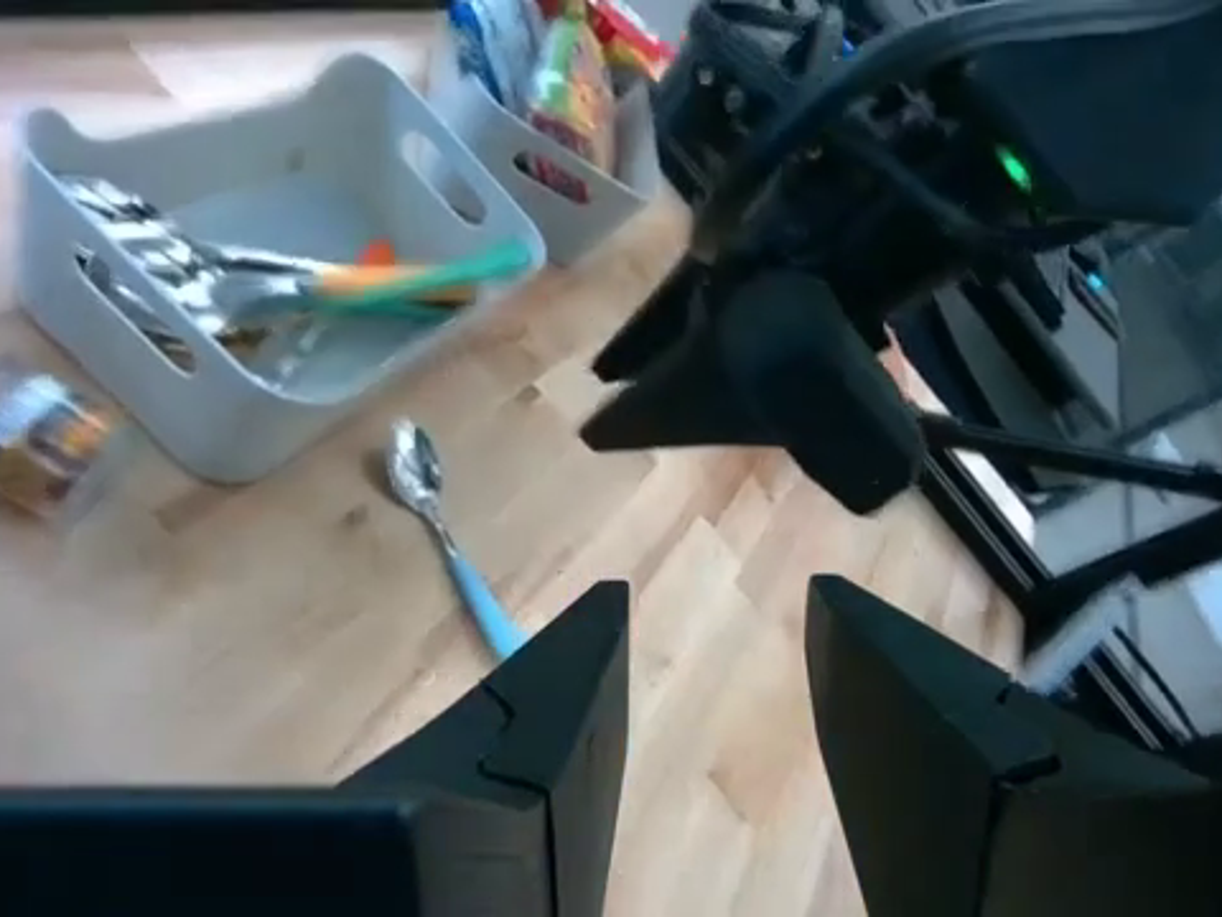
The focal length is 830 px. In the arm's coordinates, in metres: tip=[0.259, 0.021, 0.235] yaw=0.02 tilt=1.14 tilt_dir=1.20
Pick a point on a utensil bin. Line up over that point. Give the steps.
Utensil bin: at (375, 115)
Spot straight below the gripper: (188, 894)
Offset right in the picture ≈ -0.035 m (measured parallel to the ground, though from here the point appears right of the landing spot)
Offset up in the picture ≈ 0.362 m
Picture right, in the arm's axes = (cos(yaw), sin(yaw)) = (cos(0.02), sin(0.02)) = (1.000, 0.020)
Picture up, in the arm's axes = (-sin(yaw), cos(yaw)) = (-0.020, 1.000)
Move = offset right · picture right + offset up · picture up = -0.035 · (1.000, 0.020) + 0.362 · (-0.020, 1.000) = (-0.042, 0.361) m
Target = tip + move = (0.259, 0.021) + (-0.042, 0.361) = (0.217, 0.382) m
Distance to move = √((-0.042)² + 0.361²) = 0.363 m
Lined up already (within 0.02 m)? 0.363 ≥ 0.02, so no
